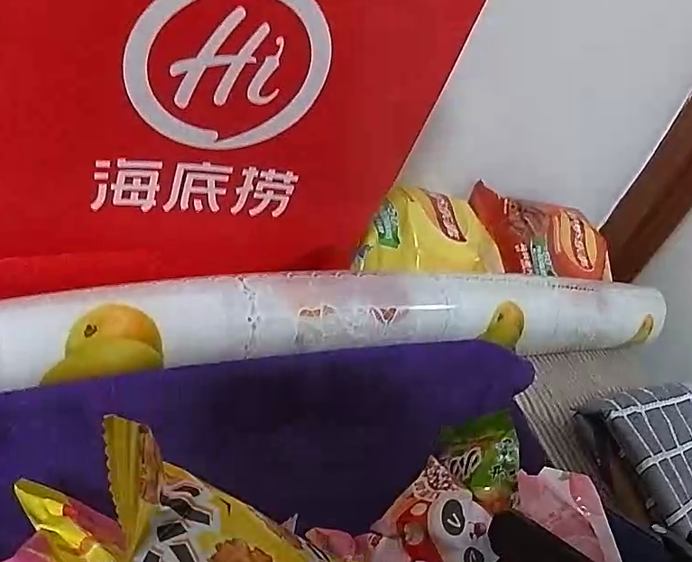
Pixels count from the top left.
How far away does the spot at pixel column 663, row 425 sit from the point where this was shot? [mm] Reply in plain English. From where the picture was taken, the spot at pixel column 663, row 425 is about 400 mm away.
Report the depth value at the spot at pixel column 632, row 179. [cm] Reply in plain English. The distance between the lens and the spot at pixel column 632, row 179 is 63 cm.
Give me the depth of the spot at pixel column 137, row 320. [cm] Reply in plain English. From where the picture was taken, the spot at pixel column 137, row 320 is about 21 cm away.
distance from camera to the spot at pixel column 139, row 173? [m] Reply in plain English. Along the camera's viewing axis, the spot at pixel column 139, row 173 is 0.23 m out.
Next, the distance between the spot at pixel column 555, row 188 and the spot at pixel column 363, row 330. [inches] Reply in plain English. The estimated distance from the spot at pixel column 363, row 330 to the spot at pixel column 555, row 188 is 16 in.
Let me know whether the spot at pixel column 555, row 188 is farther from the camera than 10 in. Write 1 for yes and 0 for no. 1
